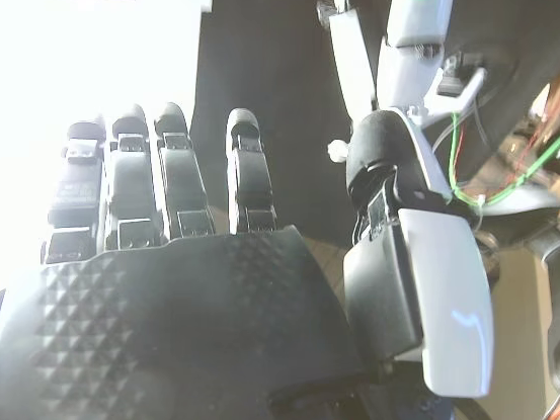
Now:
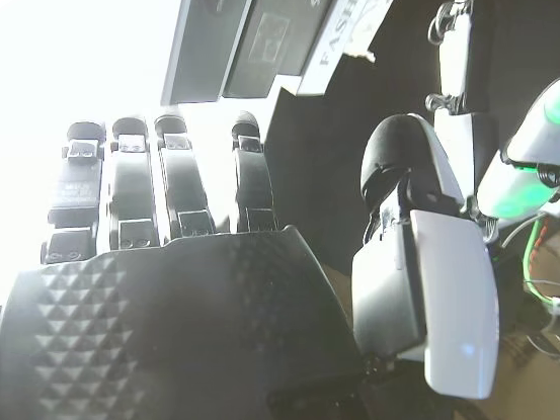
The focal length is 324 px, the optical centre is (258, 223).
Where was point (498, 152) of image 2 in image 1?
[386, 44]
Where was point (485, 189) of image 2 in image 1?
[382, 84]
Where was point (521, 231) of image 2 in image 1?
[442, 144]
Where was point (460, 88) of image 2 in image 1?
out of view
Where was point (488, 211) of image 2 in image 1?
[389, 104]
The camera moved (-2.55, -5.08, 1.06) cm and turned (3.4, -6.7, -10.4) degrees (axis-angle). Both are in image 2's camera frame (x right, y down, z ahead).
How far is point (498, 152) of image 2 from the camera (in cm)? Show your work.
In image 1: (386, 44)
Lens distortion: too large to triangulate
Estimated depth ~ 23.0 cm
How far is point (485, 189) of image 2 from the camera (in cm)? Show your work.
In image 1: (382, 84)
Lens distortion: too large to triangulate
Estimated depth ~ 24.5 cm
